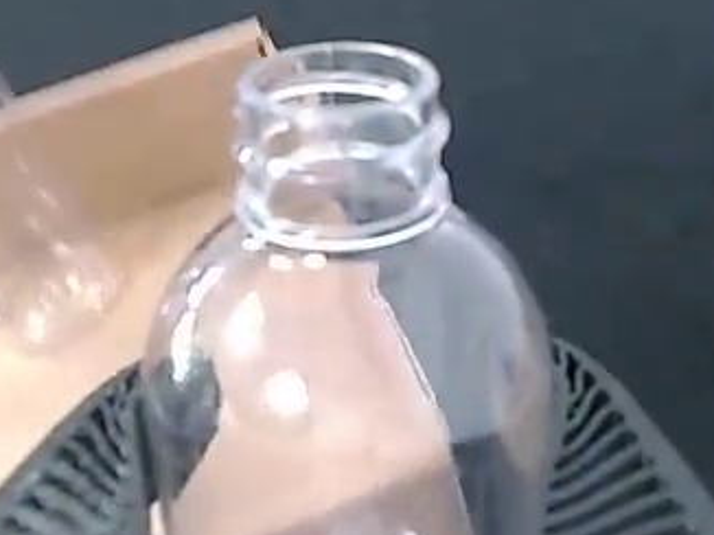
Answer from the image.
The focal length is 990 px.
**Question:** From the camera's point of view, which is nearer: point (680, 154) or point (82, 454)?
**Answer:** point (82, 454)

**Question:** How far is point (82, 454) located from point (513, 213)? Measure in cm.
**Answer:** 18.8

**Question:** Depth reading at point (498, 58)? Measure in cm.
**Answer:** 30.9

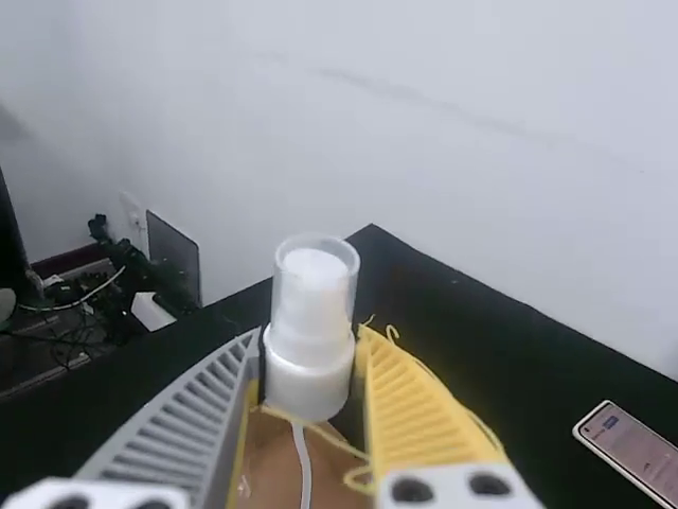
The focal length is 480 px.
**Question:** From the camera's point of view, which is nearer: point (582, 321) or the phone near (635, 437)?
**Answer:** phone near (635, 437)

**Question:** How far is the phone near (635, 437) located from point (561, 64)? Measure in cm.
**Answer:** 40.0

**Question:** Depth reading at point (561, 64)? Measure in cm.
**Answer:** 51.4

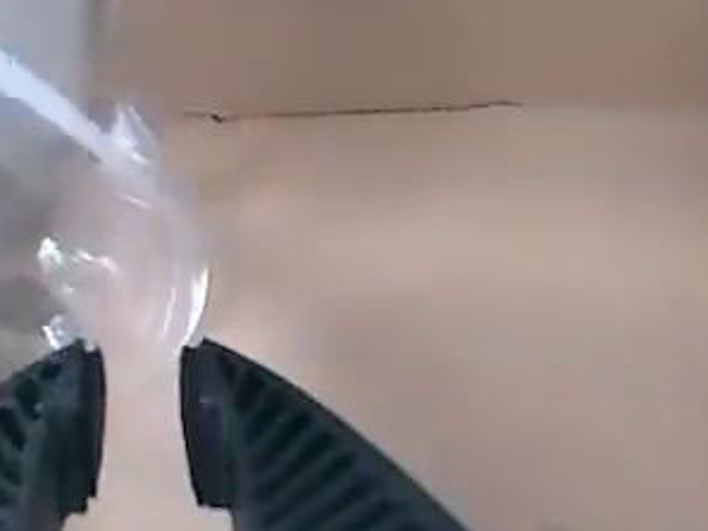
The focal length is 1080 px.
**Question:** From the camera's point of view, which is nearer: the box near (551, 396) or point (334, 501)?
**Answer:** point (334, 501)

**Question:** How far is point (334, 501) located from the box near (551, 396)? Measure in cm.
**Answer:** 6.7

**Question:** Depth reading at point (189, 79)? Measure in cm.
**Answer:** 16.5

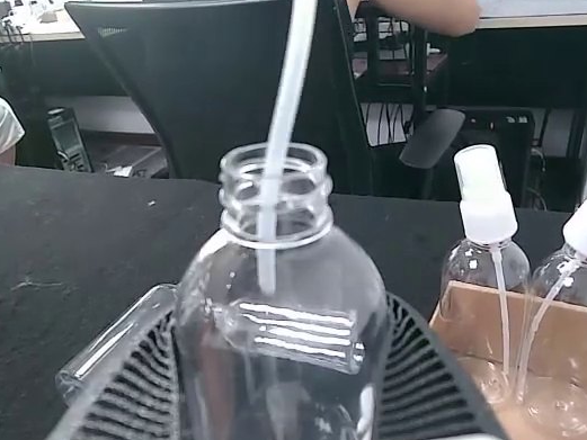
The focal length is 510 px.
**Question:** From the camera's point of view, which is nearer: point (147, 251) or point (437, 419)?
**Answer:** point (437, 419)

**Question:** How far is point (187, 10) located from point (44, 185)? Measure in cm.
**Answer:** 28.1

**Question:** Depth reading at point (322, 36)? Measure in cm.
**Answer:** 65.1

